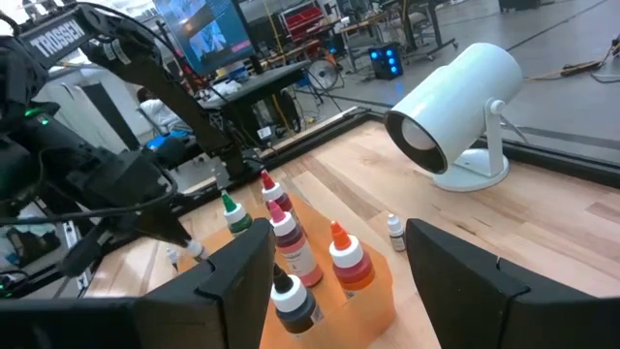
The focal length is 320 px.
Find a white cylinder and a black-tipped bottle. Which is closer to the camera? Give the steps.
White cylinder: at (444, 105), depth ≈ 37.4 cm
Black-tipped bottle: at (297, 310), depth ≈ 25.3 cm
Depths: 25.3 < 37.4
Closer: black-tipped bottle
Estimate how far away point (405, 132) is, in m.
0.436
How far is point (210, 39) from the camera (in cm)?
127.0
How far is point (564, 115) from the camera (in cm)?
203.2
